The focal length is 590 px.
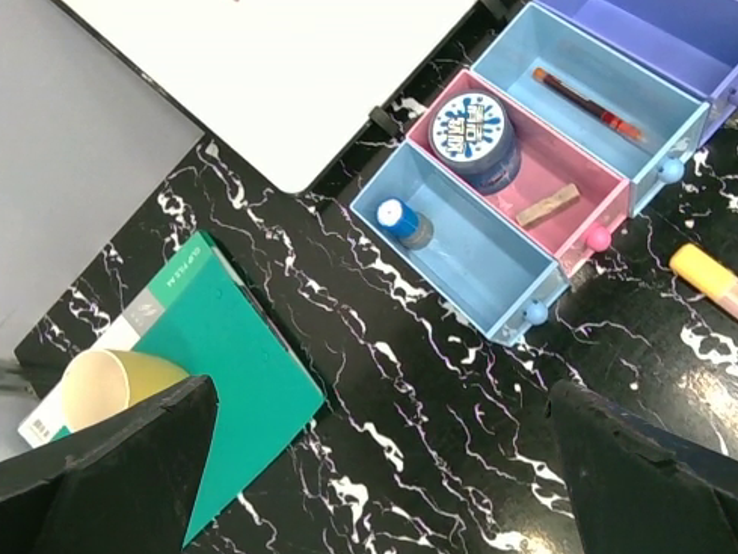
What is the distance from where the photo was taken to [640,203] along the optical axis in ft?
1.547

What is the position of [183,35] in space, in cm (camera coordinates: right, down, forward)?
(-15.2, -19.7, 49.6)

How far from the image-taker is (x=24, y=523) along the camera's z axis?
2.80 inches

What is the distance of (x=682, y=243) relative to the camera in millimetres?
458

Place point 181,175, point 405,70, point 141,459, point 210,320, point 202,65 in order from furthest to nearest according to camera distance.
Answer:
point 181,175
point 210,320
point 405,70
point 202,65
point 141,459

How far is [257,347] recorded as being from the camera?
56.7 cm

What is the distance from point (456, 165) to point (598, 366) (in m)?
0.196

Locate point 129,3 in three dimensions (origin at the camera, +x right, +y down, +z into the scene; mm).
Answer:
(-188, -214, 477)

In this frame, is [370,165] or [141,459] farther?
[370,165]

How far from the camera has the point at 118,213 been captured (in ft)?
2.247

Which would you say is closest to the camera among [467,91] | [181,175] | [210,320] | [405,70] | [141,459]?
[141,459]

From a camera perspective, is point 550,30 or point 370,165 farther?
point 370,165

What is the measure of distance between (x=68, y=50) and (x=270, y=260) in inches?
10.01

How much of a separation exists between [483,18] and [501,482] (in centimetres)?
43.0

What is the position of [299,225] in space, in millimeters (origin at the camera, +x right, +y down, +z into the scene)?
(-70, -51, 602)

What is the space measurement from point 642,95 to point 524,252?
5.94 inches

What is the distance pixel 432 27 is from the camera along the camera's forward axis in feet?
1.816

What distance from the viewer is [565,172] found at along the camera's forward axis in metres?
0.495

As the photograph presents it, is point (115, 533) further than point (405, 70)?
No

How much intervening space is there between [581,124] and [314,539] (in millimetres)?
435

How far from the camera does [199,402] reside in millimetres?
137

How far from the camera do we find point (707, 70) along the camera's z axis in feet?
1.574

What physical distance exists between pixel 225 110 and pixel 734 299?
1.441 feet
